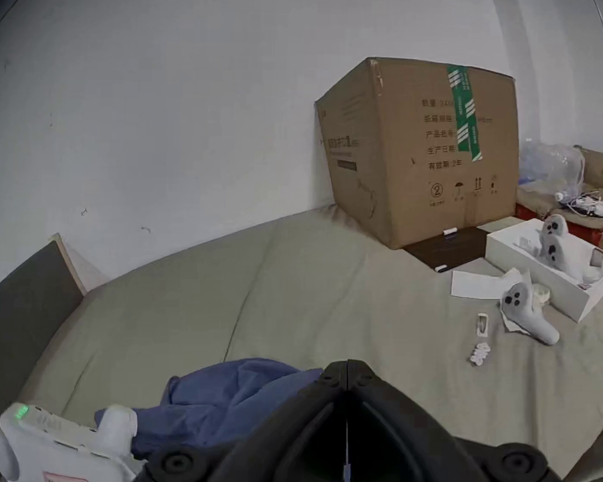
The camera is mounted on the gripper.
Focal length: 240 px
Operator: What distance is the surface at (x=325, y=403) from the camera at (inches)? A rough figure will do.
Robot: Around 3in.
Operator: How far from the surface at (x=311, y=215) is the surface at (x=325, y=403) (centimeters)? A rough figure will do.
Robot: Around 101cm.
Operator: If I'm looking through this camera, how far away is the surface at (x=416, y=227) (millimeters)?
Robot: Around 605mm.
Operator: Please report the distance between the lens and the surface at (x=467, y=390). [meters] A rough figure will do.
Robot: Around 0.22m.
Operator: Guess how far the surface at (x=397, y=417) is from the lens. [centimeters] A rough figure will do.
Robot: Around 6cm.
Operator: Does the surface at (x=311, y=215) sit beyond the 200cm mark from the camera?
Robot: No.
